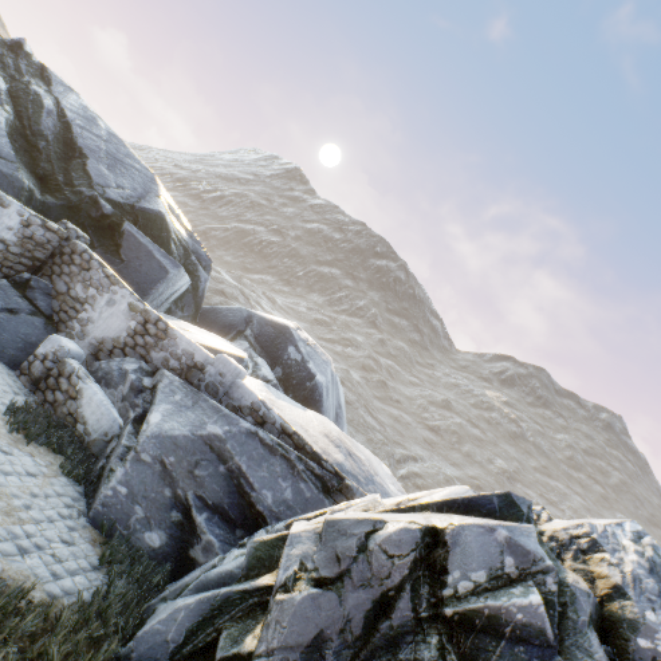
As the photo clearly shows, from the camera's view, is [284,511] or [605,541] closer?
[605,541]

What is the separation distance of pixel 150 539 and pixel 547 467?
74367mm

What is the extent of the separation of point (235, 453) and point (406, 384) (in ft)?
200

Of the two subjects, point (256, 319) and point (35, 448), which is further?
point (256, 319)

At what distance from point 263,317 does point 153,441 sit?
518 inches

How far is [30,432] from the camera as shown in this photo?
318 inches

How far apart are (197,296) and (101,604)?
1512 centimetres

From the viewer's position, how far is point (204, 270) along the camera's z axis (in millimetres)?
19764

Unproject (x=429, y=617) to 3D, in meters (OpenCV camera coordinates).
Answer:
(1.02, 2.92, 4.69)

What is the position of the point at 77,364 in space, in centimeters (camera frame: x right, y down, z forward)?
(-584, 74, 998)

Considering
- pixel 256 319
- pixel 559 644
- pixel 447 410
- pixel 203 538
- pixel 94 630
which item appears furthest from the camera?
pixel 447 410

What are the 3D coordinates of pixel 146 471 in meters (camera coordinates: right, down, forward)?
(-3.24, 2.44, 7.81)

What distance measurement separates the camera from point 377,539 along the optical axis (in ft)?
16.8

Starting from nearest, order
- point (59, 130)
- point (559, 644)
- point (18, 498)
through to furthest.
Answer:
point (559, 644), point (18, 498), point (59, 130)

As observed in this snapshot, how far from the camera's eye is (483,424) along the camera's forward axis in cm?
6827

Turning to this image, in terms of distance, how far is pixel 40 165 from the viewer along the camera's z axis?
1412 centimetres

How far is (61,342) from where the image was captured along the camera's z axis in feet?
32.5

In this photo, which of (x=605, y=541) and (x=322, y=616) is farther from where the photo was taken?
(x=605, y=541)

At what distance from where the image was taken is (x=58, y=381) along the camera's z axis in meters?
9.68

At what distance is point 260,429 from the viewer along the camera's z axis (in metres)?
9.07

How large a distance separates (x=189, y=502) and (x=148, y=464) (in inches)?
39.0

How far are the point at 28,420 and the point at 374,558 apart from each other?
6.95 m

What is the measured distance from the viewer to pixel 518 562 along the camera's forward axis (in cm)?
494
